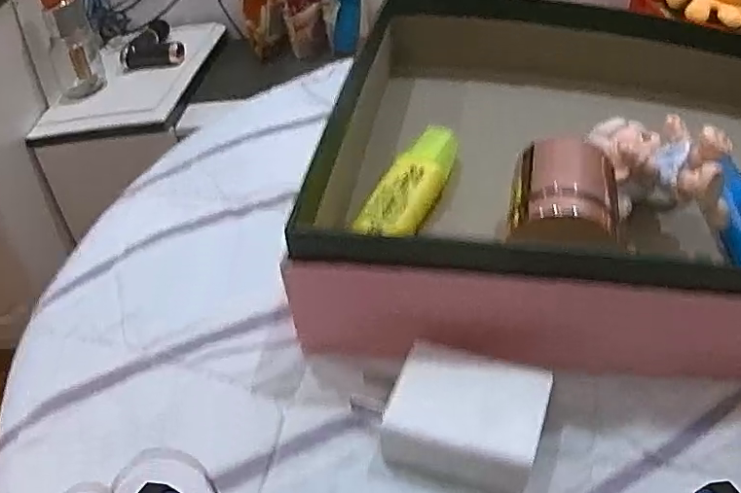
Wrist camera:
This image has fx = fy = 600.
<question>the white charger block at pixel (465, 419), width</question>
<answer>roughly 2.0 in</answer>
<question>Checking: how far is the white charger block at pixel (465, 419) from my camera right now?</question>
<answer>roughly 7.4 in</answer>
